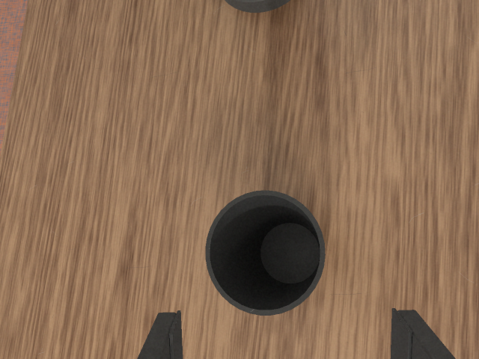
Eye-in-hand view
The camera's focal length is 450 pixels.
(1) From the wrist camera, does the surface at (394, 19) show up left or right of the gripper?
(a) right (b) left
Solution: a
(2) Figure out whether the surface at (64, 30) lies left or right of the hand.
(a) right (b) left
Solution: b
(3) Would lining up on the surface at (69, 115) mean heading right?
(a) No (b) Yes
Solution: a
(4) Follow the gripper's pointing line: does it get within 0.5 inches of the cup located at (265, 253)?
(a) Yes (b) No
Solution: b
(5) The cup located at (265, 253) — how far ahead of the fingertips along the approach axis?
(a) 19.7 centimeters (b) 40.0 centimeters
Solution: a
